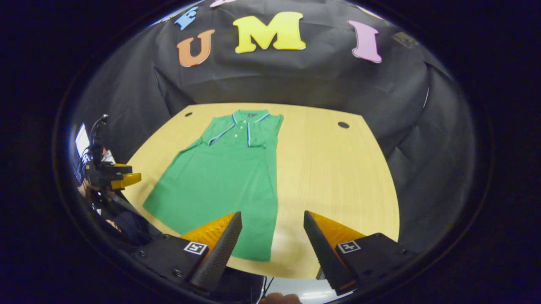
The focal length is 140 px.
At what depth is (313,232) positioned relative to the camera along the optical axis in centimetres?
10.3

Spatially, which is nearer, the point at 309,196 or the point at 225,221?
the point at 225,221

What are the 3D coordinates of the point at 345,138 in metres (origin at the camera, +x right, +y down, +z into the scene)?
(0.282, -0.071, 0.453)

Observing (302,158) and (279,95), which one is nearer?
(302,158)

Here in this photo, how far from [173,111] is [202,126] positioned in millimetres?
635

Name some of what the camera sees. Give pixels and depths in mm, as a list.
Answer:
- shirt (223,177): 336 mm
- table (337,177): 327 mm

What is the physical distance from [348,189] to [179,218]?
0.428 meters

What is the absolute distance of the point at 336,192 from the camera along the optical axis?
295 mm

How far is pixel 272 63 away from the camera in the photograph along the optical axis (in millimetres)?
514

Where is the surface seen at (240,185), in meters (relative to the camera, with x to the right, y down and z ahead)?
(-0.073, 0.082, 0.318)

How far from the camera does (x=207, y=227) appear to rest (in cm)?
9.9

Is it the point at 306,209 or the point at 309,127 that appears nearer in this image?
the point at 306,209

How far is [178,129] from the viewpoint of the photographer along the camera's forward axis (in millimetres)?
564

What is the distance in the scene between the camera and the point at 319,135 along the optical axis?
0.470 metres

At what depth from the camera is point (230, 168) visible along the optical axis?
35.9cm

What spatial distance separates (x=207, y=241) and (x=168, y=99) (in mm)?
1180

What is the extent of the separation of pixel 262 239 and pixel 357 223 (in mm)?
213

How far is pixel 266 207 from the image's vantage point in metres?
0.272
